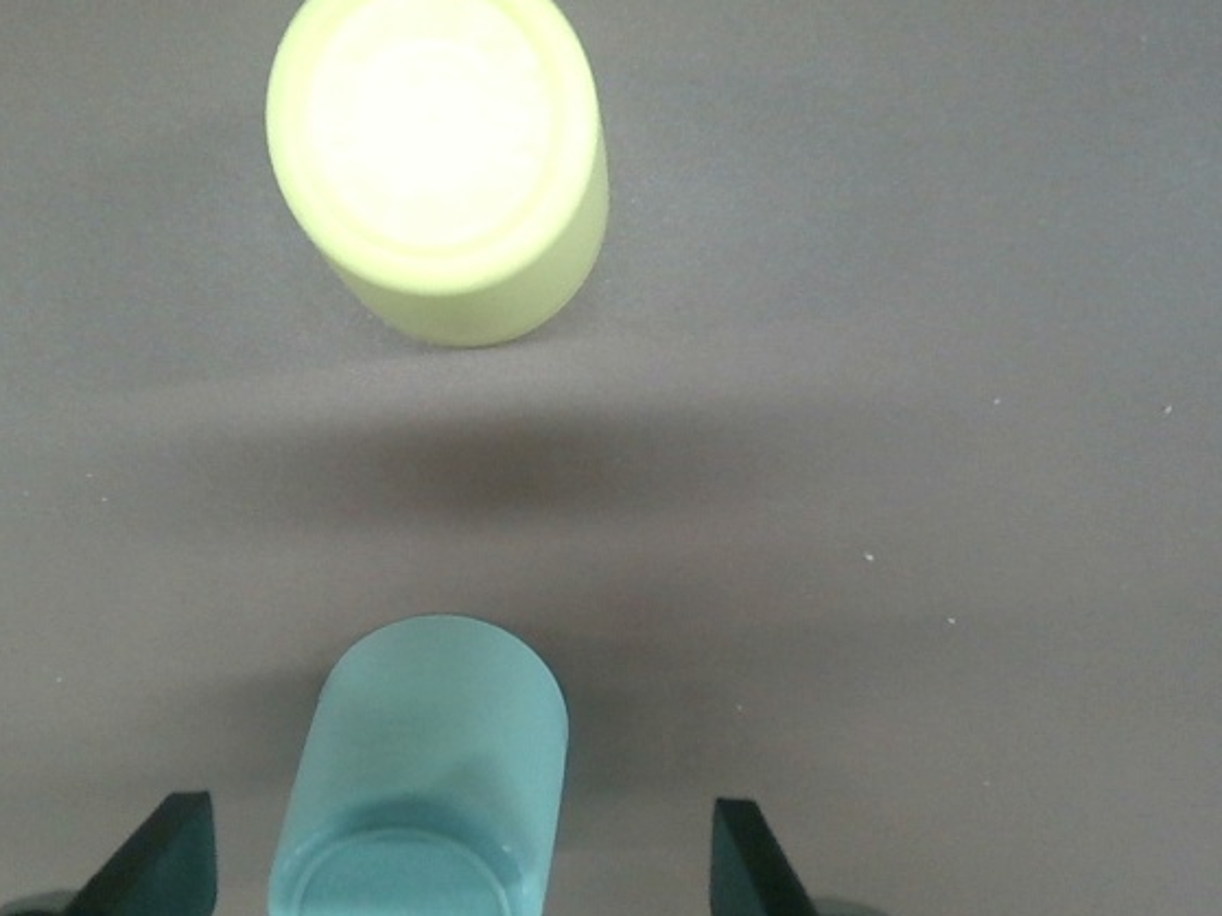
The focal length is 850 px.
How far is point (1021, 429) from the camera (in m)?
0.23
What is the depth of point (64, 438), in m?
0.23
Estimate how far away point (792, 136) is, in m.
0.22
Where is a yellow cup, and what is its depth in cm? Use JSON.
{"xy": [431, 112], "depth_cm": 13.9}
